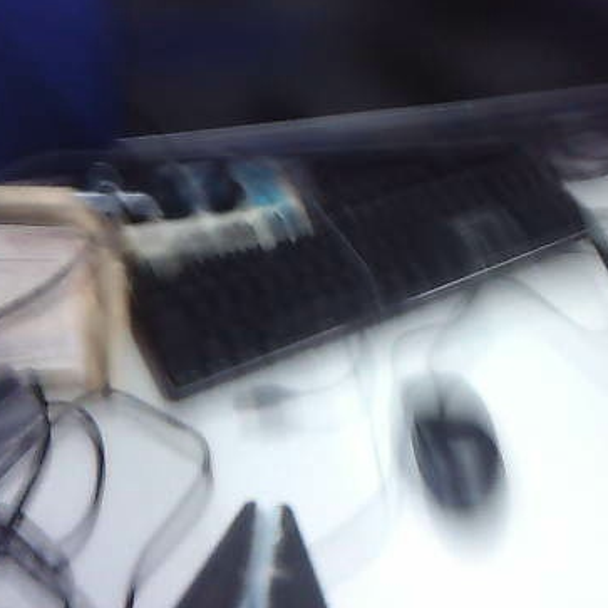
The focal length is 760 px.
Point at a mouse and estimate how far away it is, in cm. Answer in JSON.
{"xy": [454, 443], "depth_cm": 54.4}
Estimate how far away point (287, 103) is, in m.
0.60
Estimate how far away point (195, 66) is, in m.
0.56
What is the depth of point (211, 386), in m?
0.57
